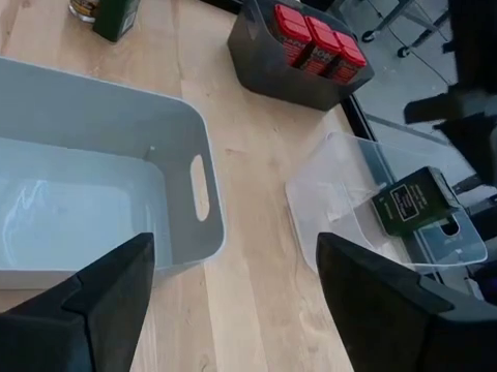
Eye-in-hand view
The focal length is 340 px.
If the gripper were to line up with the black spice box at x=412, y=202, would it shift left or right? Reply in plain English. Confirmed: right.
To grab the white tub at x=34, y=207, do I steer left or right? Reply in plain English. Left, that's it.
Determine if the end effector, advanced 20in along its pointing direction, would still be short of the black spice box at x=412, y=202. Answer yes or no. no
